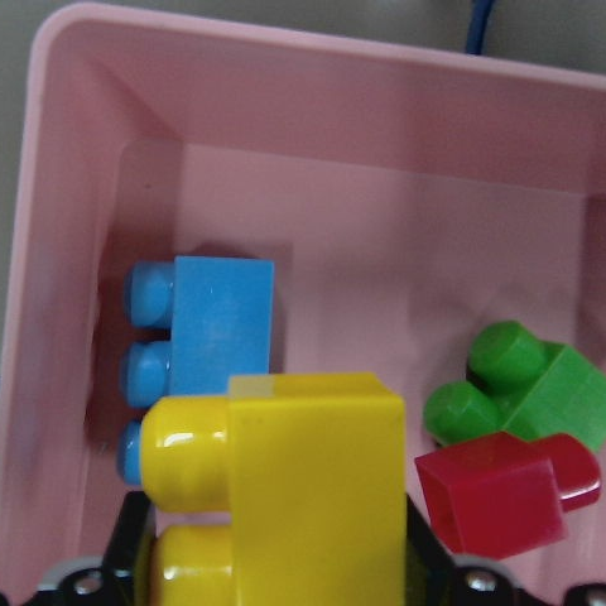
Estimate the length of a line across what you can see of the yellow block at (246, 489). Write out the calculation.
Real span ≈ 5.8 cm
Opposite edges: (145, 489), (404, 489)
Span in the image = 404 − 145 = 259 px
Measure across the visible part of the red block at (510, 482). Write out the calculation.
Real span ≈ 4.2 cm
Opposite edges: (496, 433), (530, 549)
Span in the image = √((530 − 496)² + (549 − 433)²) = 121 px
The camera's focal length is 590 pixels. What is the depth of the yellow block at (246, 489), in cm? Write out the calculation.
Distance = focal length × real span ÷ span in the image = 590 × 5.8 ÷ 259 = 13.2 cm
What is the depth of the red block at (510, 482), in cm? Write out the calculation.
Distance = focal length × real span ÷ span in the image = 590 × 4.2 ÷ 121 = 20.5 cm
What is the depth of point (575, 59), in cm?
26.4
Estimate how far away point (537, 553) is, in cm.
27.5
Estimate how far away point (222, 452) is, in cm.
13.2
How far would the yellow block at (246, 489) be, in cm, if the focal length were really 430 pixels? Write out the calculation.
Distance = focal length × real span ÷ span in the image = 430 × 5.8 ÷ 259 = 9.6 cm
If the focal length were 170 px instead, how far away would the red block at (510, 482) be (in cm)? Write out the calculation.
Distance = focal length × real span ÷ span in the image = 170 × 4.2 ÷ 121 = 5.9 cm
